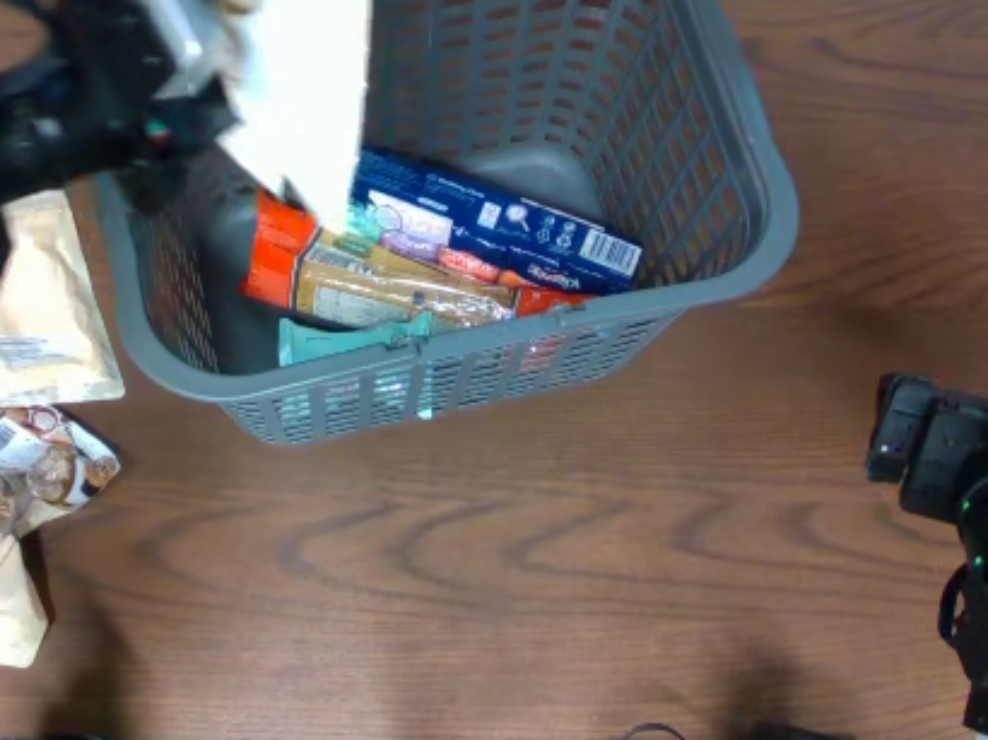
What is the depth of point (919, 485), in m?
0.603
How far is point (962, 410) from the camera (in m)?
0.582
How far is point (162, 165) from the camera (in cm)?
53.2
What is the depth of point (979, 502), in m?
0.549
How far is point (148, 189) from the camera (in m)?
0.549
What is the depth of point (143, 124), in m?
0.532
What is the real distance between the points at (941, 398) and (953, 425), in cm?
1.5
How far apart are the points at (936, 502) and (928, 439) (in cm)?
3.8
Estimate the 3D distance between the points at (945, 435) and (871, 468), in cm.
5.8
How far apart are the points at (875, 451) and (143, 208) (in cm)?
42.9
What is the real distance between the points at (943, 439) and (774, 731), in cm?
23.7
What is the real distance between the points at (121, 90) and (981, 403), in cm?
47.6
